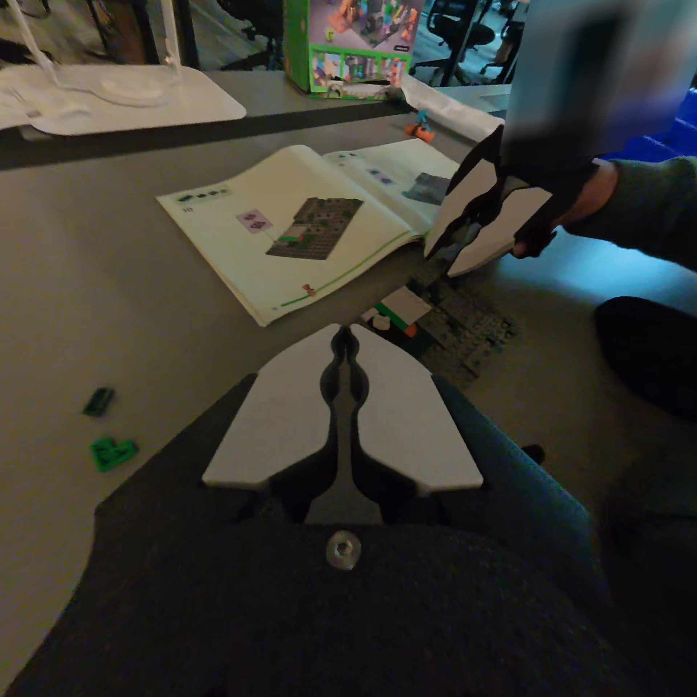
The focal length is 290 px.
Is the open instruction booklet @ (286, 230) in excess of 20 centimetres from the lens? Yes
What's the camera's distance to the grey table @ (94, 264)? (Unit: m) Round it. Maybe 0.22 metres.
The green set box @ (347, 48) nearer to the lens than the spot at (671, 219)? No
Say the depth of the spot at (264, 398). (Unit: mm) It's about 85 millimetres away.
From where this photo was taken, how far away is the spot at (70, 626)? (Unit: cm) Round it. The depth is 4 centimetres.
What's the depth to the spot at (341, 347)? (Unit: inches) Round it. That's 5 inches.
